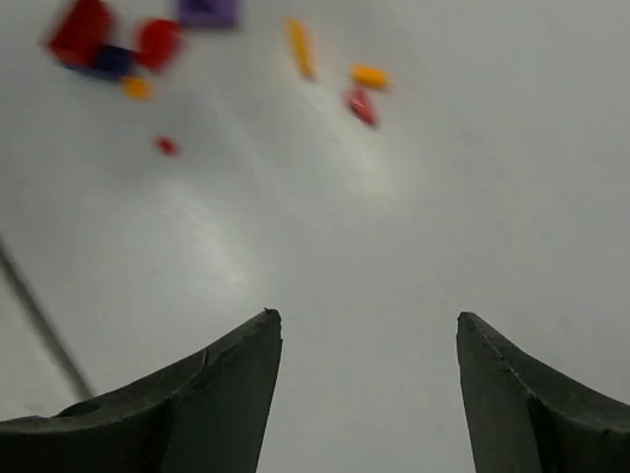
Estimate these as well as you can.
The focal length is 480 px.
Am I right that the scattered legos is wider than 2 cm? yes
If I'm looking through this camera, how far away is the scattered legos? Reply in plain English. That's 45.0 cm.
